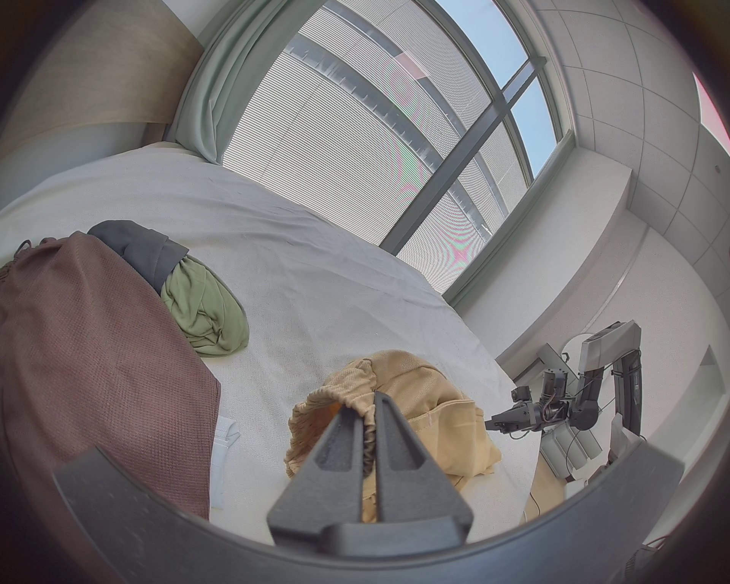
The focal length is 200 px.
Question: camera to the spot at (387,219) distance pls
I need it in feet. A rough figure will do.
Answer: The spot at (387,219) sits about 5 ft away.

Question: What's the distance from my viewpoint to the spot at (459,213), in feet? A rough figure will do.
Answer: Depth: 5 ft.

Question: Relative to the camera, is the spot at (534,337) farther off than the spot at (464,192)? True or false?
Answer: true

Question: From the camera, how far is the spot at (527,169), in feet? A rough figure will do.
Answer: About 5 ft from the camera.

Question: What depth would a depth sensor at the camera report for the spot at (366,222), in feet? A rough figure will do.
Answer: Looks like 5 ft.

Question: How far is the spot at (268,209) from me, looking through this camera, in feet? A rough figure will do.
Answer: I'd say 2 ft.

